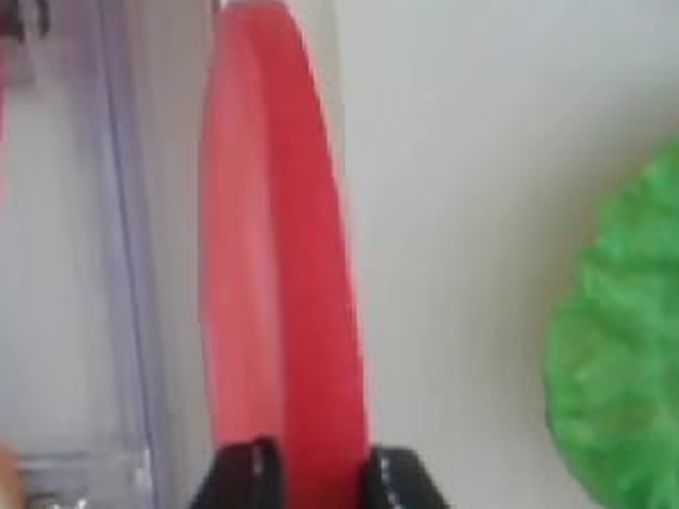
- est. distance the cream tray at pixel (x=534, y=14) to pixel (x=355, y=42) (m): 0.041
- camera-to-cream tray at pixel (x=534, y=14) distance (m): 0.251
- greater camera distance (the red tomato slice at pixel (x=282, y=312), pixel (x=364, y=187)): pixel (x=364, y=187)
- pixel (x=457, y=326) camera distance (m): 0.277
